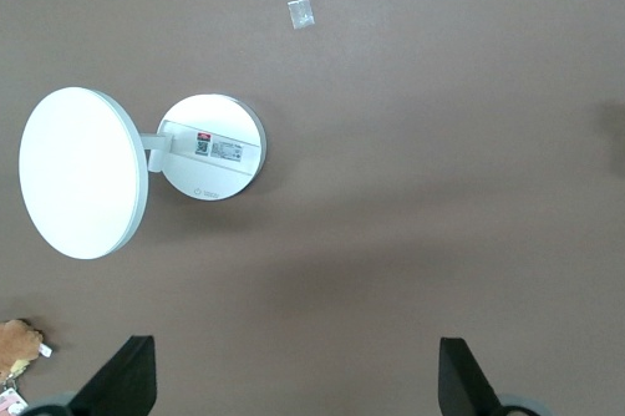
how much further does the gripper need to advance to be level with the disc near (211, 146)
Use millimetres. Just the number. 375
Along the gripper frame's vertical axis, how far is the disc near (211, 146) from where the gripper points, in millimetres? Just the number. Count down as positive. -51
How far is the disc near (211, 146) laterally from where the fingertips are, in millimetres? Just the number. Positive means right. -121
